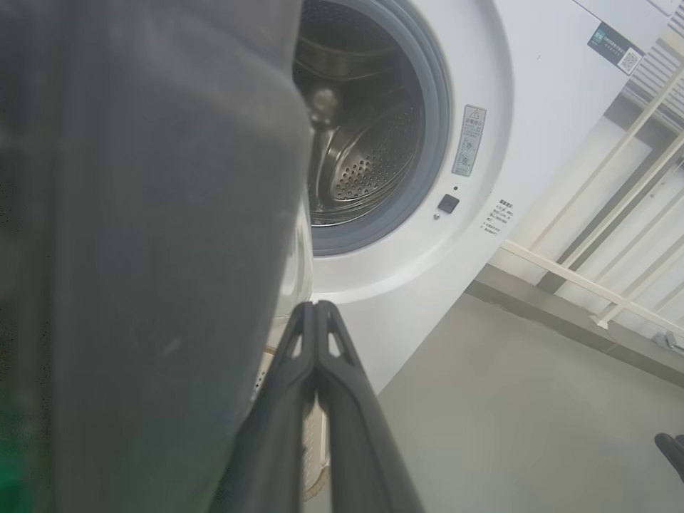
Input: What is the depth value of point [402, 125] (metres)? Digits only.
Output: 0.427
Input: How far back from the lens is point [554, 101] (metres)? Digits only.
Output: 0.386
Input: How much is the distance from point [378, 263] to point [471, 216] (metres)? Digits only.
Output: 0.139
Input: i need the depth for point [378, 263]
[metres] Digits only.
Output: 0.509
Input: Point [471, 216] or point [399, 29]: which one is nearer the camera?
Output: point [399, 29]
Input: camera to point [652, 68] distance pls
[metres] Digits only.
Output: 0.925
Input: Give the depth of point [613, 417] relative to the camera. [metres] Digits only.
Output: 1.114
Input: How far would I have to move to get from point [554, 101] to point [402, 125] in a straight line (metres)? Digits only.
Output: 0.165
